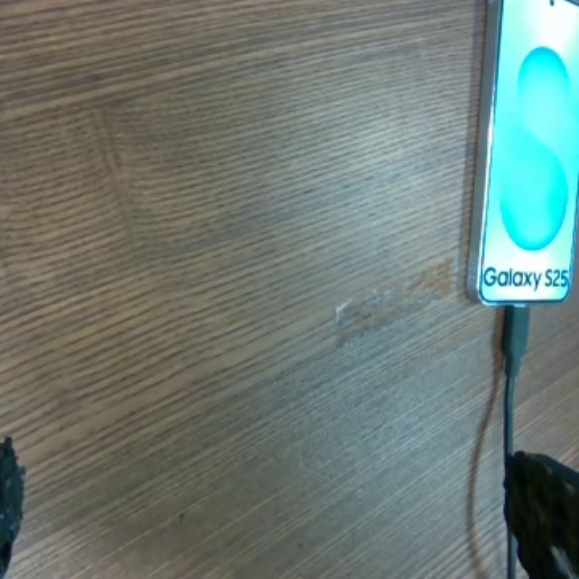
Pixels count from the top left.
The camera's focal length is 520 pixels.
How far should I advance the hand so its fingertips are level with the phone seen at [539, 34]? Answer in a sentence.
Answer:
For the fingertips to be even with the phone seen at [539, 34], the arm must advance 18.9 cm.
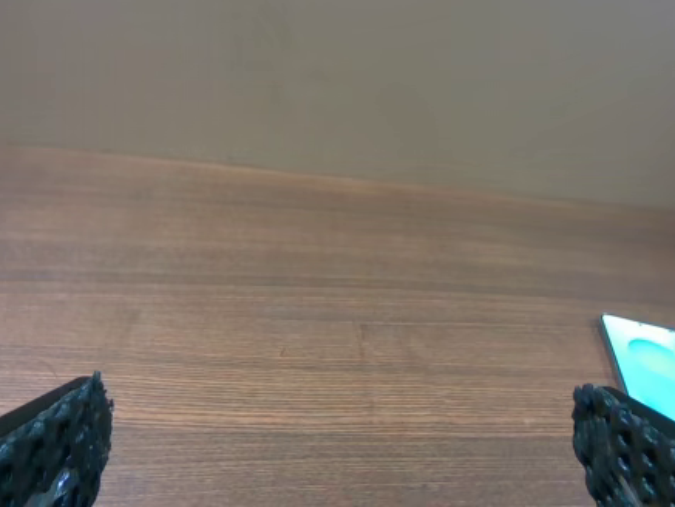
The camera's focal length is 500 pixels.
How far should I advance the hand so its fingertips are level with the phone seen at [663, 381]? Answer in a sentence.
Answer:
For the fingertips to be even with the phone seen at [663, 381], the arm must advance 21.5 cm.
